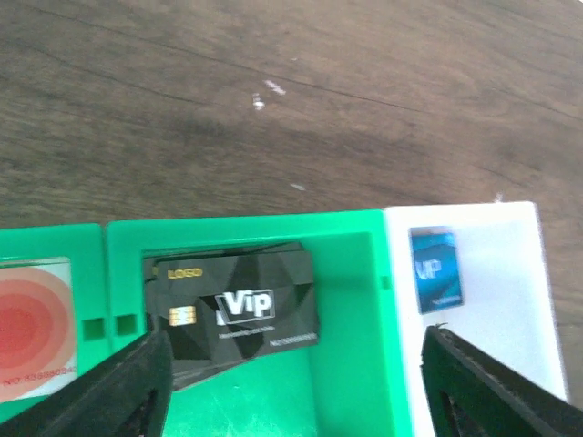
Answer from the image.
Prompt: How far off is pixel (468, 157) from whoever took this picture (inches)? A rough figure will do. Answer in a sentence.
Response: Measured from the camera, pixel (468, 157) is 13 inches away.

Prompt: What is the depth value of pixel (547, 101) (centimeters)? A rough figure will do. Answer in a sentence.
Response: The distance from the camera to pixel (547, 101) is 39 centimeters.

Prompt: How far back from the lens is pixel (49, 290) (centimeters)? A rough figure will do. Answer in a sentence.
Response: The estimated depth of pixel (49, 290) from the camera is 16 centimeters.

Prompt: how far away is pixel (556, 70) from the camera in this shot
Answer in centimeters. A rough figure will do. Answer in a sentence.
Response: The camera sees pixel (556, 70) at a depth of 41 centimeters.

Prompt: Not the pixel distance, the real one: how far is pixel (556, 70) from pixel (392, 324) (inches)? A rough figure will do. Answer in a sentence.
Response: The real-world distance between pixel (556, 70) and pixel (392, 324) is approximately 16 inches.

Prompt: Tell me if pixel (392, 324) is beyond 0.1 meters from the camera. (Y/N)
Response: Y

